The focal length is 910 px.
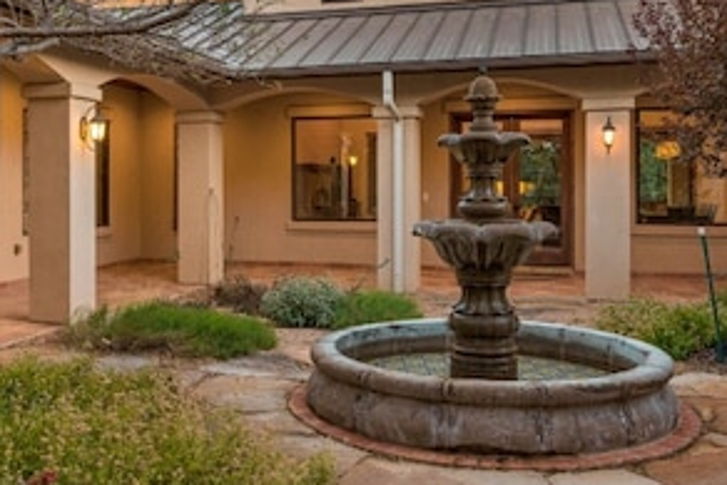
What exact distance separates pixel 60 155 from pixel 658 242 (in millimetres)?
9907

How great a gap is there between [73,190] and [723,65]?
6.68 metres

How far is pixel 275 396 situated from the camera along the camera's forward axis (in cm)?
683

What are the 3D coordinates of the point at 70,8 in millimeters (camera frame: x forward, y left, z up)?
(5029, 1681, 1345)

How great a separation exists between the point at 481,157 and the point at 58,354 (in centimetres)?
440

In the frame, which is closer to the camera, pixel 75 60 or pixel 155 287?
pixel 75 60

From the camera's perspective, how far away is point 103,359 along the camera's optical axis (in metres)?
7.93

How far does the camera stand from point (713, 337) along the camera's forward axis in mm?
9257

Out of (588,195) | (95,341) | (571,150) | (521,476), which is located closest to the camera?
(521,476)

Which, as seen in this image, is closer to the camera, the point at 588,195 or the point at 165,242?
the point at 588,195

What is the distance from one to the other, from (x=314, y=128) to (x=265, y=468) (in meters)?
12.4

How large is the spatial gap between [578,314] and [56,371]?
6.70 meters

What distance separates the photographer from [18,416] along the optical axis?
5.07 metres

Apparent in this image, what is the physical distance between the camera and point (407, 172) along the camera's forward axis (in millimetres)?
13209

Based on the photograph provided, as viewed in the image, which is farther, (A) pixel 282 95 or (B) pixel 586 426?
(A) pixel 282 95

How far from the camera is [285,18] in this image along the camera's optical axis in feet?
51.6

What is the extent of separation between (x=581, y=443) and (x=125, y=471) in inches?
109

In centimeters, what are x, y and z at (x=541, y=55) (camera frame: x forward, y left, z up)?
(1200, -229, 244)

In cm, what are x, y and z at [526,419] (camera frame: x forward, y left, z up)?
(554, -94, -103)

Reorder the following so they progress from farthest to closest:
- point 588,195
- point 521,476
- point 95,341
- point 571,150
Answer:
point 571,150
point 588,195
point 95,341
point 521,476

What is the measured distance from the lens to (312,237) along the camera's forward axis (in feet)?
53.8

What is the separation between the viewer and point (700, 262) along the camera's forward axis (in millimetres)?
15047

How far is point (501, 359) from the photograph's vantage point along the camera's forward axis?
6415 mm
